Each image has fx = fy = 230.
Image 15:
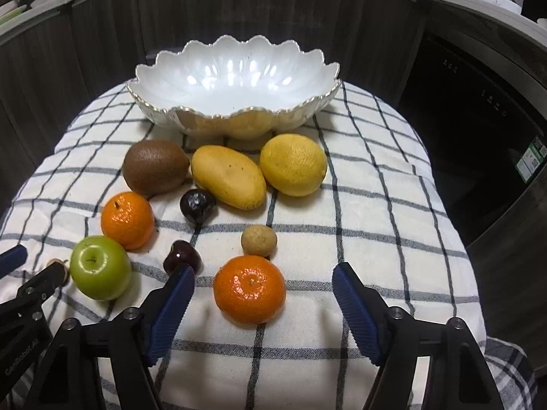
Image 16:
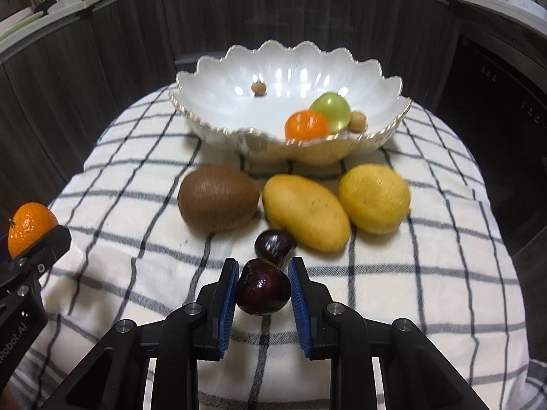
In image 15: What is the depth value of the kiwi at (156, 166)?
approximately 18.3 cm
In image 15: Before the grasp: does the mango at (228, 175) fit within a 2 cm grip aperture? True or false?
false
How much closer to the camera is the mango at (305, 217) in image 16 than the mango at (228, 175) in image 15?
2.6 cm
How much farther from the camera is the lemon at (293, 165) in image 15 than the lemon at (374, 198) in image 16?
2.8 cm
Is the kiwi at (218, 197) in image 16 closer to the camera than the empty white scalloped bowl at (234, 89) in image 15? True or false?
true
